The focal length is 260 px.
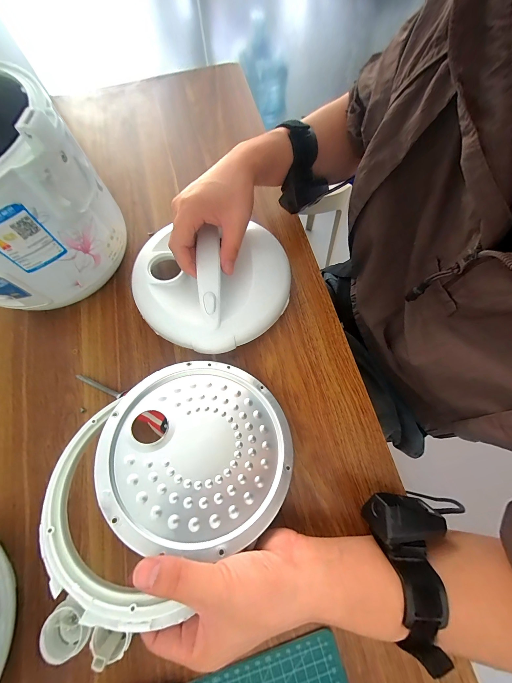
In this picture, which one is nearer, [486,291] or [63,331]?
[486,291]

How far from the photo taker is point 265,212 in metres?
0.423

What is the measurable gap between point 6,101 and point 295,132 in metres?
0.308

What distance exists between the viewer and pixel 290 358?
0.339 m

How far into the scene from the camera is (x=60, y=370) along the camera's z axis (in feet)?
1.124

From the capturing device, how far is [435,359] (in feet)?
0.846

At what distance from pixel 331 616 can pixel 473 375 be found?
21.6 cm

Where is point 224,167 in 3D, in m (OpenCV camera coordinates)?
(-0.034, -0.190, 0.286)

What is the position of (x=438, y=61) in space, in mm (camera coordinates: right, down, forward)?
(132, -203, 189)

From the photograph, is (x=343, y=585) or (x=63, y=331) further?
(x=63, y=331)

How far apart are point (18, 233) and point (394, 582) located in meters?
0.445

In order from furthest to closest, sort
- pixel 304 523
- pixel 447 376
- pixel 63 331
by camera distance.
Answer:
pixel 63 331
pixel 304 523
pixel 447 376

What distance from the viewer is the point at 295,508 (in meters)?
0.283

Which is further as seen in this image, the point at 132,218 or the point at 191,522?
the point at 132,218

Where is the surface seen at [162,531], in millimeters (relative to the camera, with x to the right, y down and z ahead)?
(-77, 156, 215)

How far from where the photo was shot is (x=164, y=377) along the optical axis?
0.947ft

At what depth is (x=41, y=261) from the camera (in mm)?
276

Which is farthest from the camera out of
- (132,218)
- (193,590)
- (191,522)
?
(132,218)

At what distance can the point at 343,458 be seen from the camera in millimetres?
300

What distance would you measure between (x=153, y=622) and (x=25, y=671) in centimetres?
20.1

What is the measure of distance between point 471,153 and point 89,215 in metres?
0.344

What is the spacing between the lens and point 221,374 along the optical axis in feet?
1.010

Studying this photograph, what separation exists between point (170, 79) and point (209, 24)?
712mm
